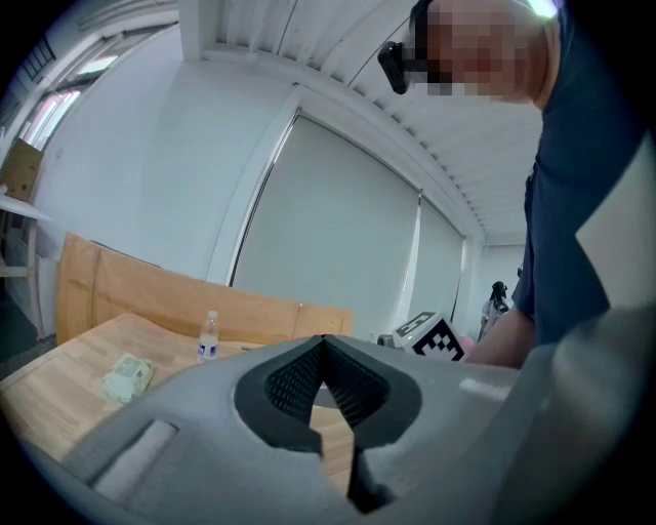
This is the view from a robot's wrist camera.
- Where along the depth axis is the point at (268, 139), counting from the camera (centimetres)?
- 84.2cm
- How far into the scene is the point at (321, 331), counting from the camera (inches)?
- 36.8in
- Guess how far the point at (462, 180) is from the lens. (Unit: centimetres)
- 172.4cm
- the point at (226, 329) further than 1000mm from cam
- no
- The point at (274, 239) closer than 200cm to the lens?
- yes
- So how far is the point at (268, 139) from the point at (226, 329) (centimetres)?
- 118.8cm
